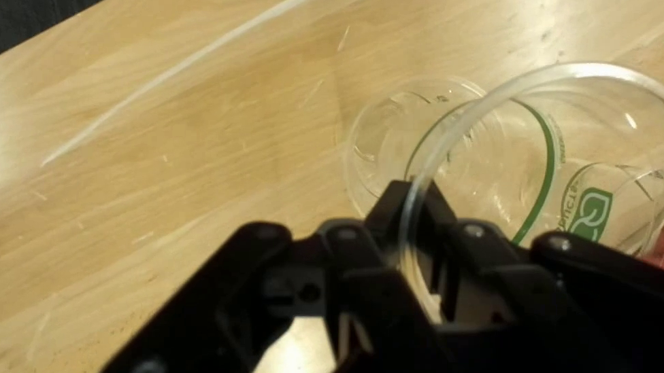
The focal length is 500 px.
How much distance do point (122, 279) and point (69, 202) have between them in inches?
2.76

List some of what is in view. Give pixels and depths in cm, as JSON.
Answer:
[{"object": "standing cup", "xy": [392, 128], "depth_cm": 37.3}]

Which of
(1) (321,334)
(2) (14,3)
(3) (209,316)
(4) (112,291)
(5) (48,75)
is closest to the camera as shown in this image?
(3) (209,316)

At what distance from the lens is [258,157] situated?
368 millimetres

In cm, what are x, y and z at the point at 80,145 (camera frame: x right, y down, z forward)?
(-17.6, -2.9, 34.7)

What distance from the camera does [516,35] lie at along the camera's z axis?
1.217 ft

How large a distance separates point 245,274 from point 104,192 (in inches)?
11.33

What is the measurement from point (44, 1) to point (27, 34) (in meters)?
0.085

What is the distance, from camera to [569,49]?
0.380 m

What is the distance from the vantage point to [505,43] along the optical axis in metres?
0.371

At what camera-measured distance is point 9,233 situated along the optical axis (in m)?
0.357

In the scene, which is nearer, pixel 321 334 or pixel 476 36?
pixel 476 36

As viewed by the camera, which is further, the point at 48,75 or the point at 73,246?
the point at 73,246

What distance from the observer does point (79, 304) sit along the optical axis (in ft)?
1.245

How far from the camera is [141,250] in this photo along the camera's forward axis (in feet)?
1.230

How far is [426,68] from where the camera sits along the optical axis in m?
0.368

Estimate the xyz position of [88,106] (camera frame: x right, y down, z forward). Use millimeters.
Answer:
(-167, -55, 341)
